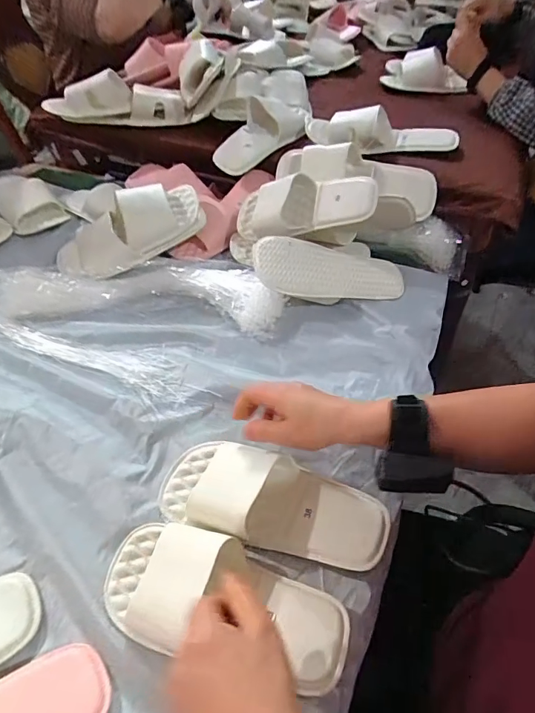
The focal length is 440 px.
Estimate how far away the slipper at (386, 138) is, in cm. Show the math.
Edge pixels: (306, 132), (458, 133)
True size across the line of sight ≈ 26.9 cm
Apparent size = √((458 - 306)² + (133 - 132)²) = 152 px
Depth = focal length × true size / apparent size = 440 × 26.9 / 152 = 77.9 cm
